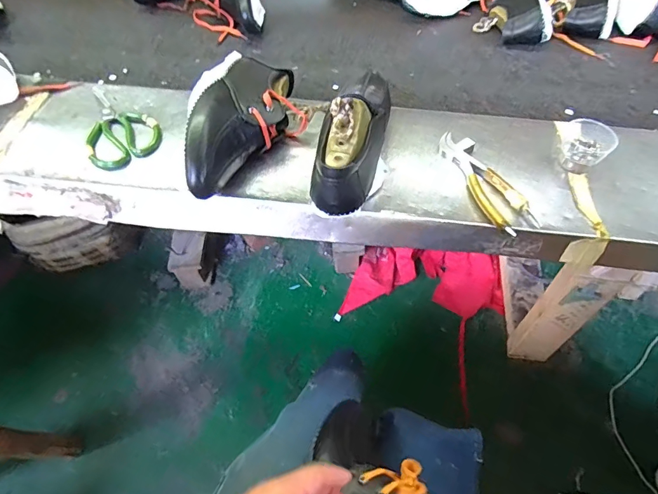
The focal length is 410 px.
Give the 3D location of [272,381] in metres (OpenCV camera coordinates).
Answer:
(-0.143, 0.344, 1.066)

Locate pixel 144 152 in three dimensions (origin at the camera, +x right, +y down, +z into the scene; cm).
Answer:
(-26.2, -13.4, 60.6)

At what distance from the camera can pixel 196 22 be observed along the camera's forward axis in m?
0.85

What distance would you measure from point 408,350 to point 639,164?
2.280 feet

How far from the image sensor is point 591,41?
2.536 feet

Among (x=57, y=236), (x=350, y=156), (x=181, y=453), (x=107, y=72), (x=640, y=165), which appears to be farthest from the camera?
(x=57, y=236)

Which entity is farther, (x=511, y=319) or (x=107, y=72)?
(x=511, y=319)

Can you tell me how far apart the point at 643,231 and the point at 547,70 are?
1.283ft

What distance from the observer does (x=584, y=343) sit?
1051mm

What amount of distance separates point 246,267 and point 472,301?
0.67m

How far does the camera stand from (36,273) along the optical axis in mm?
1229

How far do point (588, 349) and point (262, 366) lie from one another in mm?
851

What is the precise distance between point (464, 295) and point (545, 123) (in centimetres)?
63.8

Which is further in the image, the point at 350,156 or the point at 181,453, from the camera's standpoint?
the point at 181,453

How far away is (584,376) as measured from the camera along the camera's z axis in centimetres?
100.3

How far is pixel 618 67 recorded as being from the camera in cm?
72.2

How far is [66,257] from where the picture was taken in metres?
1.21

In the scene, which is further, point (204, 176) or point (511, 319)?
point (511, 319)

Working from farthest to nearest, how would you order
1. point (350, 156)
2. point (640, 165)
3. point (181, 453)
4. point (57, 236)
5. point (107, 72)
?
1. point (57, 236)
2. point (181, 453)
3. point (107, 72)
4. point (640, 165)
5. point (350, 156)

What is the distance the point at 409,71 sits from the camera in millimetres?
747

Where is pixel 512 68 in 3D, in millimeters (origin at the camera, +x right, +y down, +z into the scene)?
(338, -326, 739)

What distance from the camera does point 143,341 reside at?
45.23 inches

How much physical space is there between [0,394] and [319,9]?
1255 millimetres
